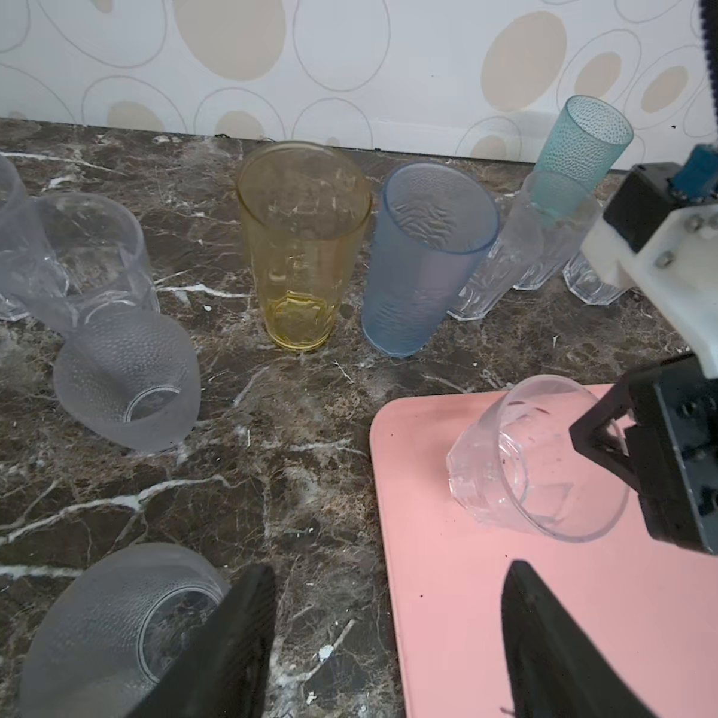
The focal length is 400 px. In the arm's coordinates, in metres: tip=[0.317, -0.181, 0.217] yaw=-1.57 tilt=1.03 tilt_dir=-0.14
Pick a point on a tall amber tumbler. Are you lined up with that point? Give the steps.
Tall amber tumbler: at (304, 249)
Where the gripper would land, going straight down: (309, 613)
Error right in the picture ≈ -0.029 m
Error up in the picture ≈ 0.171 m
Picture right, in the arm's axes = (cos(yaw), sin(yaw)) = (cos(-1.57), sin(-1.57)) = (0.001, -1.000)
Picture up, in the arm's axes = (-sin(yaw), cos(yaw)) = (1.000, 0.001)
Move = error right × picture right + error up × picture up = -0.029 × (0.001, -1.000) + 0.171 × (1.000, 0.001) = (0.171, 0.029) m
Goal = tip + move = (0.317, -0.181) + (0.171, 0.029) = (0.488, -0.152) m
Distance to move = √(0.171² + 0.029²) = 0.173 m
Lined up (within 0.02 m)? 0.173 ≥ 0.02, so no
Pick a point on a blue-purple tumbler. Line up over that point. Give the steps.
Blue-purple tumbler: at (425, 261)
Where the gripper would land, going straight down: (309, 613)
Error right in the picture ≈ 0.046 m
Error up in the picture ≈ 0.178 m
Picture right, in the arm's axes = (cos(yaw), sin(yaw)) = (cos(-1.57), sin(-1.57)) = (0.001, -1.000)
Picture up, in the arm's axes = (-sin(yaw), cos(yaw)) = (1.000, 0.001)
Move = error right × picture right + error up × picture up = 0.046 × (0.001, -1.000) + 0.178 × (1.000, 0.001) = (0.178, -0.046) m
Goal = tip + move = (0.317, -0.181) + (0.178, -0.046) = (0.495, -0.227) m
Distance to move = √(0.178² + (-0.046)²) = 0.184 m
Lined up before moving (within 0.02 m)? 0.184 ≥ 0.02, so no
